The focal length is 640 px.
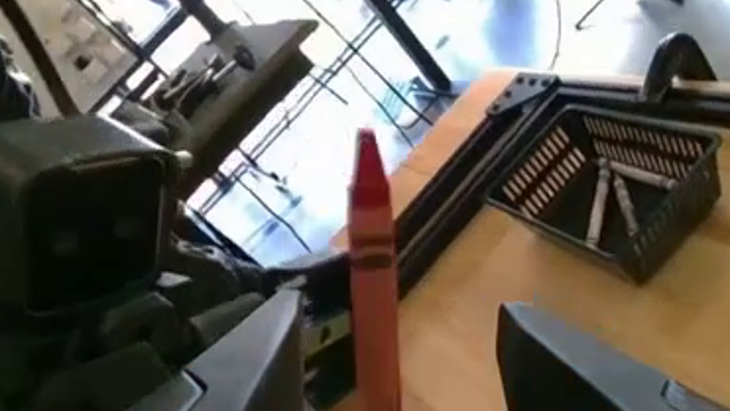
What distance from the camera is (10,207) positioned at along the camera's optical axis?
0.157 m

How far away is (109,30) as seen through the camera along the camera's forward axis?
2.786m

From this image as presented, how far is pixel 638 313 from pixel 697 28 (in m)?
1.887

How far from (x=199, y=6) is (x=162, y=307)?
3.878 ft

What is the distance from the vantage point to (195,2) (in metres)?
1.256

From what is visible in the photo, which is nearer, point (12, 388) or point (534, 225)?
point (12, 388)

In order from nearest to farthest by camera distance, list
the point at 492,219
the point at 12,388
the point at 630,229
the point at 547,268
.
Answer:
the point at 12,388, the point at 630,229, the point at 547,268, the point at 492,219

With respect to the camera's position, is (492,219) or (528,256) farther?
(492,219)

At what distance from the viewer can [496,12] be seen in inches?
118.67

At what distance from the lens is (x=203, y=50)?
1234 millimetres

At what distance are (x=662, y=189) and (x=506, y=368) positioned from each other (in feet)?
1.414

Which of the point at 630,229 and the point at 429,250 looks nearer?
the point at 630,229

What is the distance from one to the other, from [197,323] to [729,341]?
1.103 feet

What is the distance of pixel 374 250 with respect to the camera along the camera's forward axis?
11.4cm

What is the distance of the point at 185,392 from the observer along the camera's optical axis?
70 mm

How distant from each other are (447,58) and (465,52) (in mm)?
103

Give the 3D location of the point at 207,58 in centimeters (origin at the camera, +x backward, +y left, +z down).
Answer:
(-117.3, 28.9, -27.1)

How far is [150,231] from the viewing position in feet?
0.629

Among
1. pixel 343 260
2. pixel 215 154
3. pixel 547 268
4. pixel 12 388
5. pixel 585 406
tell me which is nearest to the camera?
pixel 585 406

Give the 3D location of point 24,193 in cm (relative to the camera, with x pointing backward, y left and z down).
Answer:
(-15.5, 8.4, -0.3)

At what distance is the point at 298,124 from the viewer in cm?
351.5

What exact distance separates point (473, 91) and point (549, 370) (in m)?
0.721

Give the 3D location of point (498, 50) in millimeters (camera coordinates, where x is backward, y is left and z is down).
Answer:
(-2738, -570, -661)
